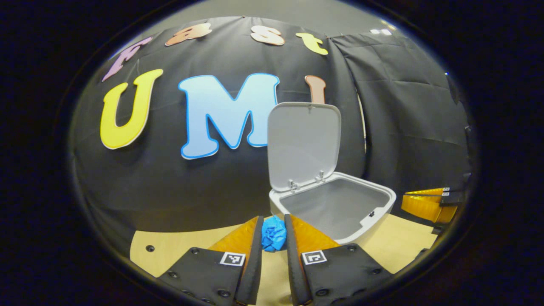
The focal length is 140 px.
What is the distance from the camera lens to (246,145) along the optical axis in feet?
1.519

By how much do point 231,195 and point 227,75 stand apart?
1.683ft

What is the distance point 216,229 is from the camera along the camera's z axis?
46.2 cm

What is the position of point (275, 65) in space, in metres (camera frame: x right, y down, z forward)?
(0.018, -0.467, 0.481)

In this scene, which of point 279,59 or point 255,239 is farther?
point 279,59

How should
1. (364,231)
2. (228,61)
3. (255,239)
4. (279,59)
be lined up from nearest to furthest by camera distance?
1. (255,239)
2. (364,231)
3. (228,61)
4. (279,59)

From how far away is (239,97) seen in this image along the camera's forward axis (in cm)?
42.8

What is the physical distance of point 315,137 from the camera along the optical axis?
0.946ft

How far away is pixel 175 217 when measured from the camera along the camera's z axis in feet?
1.269

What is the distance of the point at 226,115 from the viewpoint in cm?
42.0

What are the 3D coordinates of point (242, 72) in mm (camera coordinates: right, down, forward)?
(-113, -376, 429)

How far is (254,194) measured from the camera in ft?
1.639

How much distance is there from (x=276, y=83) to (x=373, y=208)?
571 mm

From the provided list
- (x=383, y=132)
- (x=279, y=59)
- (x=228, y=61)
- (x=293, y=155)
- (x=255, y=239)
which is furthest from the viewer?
(x=383, y=132)

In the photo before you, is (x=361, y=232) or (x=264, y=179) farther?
(x=264, y=179)

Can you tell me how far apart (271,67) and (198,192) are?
0.643 meters

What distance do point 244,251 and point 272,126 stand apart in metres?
0.225

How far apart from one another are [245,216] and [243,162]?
262 mm

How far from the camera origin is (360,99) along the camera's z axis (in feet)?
2.127

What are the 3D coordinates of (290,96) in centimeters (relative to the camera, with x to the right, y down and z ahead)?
(7.9, -29.6, 52.9)

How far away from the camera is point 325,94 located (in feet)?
2.036

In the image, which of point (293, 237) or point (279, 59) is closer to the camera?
point (293, 237)

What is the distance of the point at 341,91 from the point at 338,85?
48 millimetres
